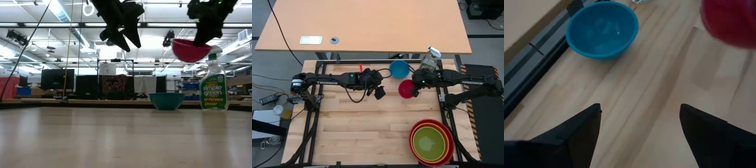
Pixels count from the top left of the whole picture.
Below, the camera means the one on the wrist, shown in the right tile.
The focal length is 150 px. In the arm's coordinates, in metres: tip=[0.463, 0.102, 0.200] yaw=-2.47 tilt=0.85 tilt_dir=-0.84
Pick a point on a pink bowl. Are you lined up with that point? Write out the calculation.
Pink bowl: pixel (741, 21)
Going straight down, the gripper lands at: (643, 145)
Error right in the picture ≈ 0.077 m
Error up in the picture ≈ 0.064 m
Picture right, in the arm's axes = (cos(yaw), sin(yaw)) = (cos(-2.47), sin(-2.47)) = (-0.783, -0.622)
Picture up, in the arm's axes = (-sin(yaw), cos(yaw)) = (0.622, -0.783)
Move = error right × picture right + error up × picture up = 0.077 × (-0.783, -0.622) + 0.064 × (0.622, -0.783) = (-0.020, -0.098) m
New position = tip + move = (0.463, 0.102) + (-0.020, -0.098) = (0.443, 0.004) m
Distance to move = √((-0.020)² + (-0.098)²) = 0.100 m
Lined up (within 0.02 m)? 0.100 ≥ 0.02, so no
